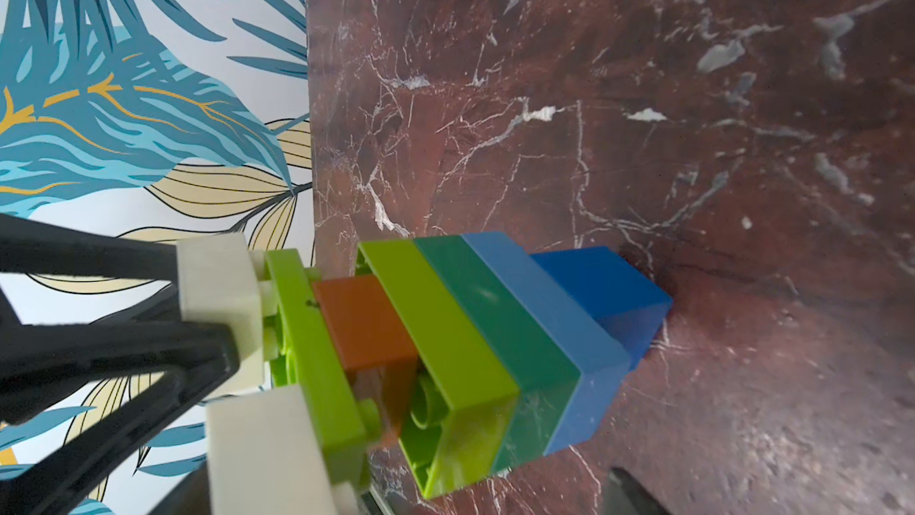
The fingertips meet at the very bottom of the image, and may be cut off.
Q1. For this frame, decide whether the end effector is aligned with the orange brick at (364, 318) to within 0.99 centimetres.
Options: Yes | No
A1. No

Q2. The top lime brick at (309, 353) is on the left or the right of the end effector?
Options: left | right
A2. left

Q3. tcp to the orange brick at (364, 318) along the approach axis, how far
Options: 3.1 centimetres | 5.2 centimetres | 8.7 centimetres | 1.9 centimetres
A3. 3.1 centimetres

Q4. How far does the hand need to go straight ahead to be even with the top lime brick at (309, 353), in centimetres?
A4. 1.7 centimetres.

